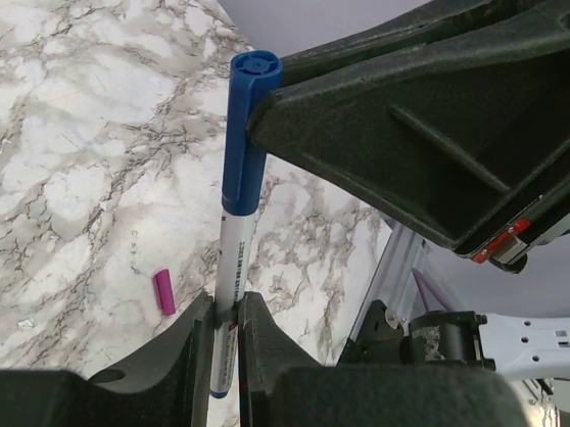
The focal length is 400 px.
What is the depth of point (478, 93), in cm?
10.5
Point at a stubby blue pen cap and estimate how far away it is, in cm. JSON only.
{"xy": [255, 70], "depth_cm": 9.2}
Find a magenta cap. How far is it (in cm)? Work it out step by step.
Location: (162, 278)
Edge pixels: (160, 271), (168, 315)
Span in the image = sqrt((168 - 160)**2 + (315 - 271)**2) = 45 px
Actual span ~ 4.0 cm
Depth = focal length * actual span / span in the image = 400 * 4.0 / 45 = 35.6 cm
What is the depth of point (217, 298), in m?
0.14
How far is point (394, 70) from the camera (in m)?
0.09
